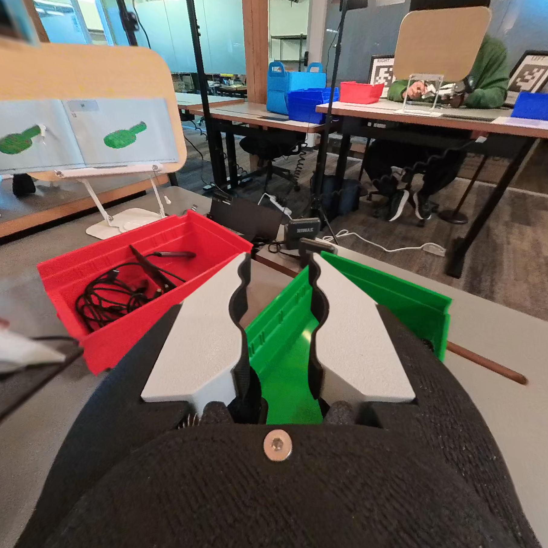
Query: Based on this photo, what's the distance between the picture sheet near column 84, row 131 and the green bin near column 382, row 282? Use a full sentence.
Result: The distance from the picture sheet near column 84, row 131 to the green bin near column 382, row 282 is 67.3 cm.
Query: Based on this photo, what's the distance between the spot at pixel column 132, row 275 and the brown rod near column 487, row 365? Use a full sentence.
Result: The distance from the spot at pixel column 132, row 275 to the brown rod near column 487, row 365 is 66.5 cm.
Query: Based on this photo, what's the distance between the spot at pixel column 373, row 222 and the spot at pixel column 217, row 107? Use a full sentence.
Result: The distance from the spot at pixel column 373, row 222 to the spot at pixel column 217, row 107 is 179.7 cm.
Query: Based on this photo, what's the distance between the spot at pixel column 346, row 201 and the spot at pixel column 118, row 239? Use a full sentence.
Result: The distance from the spot at pixel column 346, row 201 to the spot at pixel column 118, row 239 is 199.7 cm.
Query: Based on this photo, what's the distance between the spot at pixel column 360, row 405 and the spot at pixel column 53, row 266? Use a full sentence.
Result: The distance from the spot at pixel column 360, row 405 to the spot at pixel column 53, row 266 is 52.6 cm.
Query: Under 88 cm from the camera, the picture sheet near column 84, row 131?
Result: yes
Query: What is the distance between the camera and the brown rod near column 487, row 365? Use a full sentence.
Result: The brown rod near column 487, row 365 sits 37.7 cm from the camera.
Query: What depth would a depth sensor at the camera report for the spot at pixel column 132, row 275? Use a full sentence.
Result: The depth at the spot at pixel column 132, row 275 is 51.4 cm.
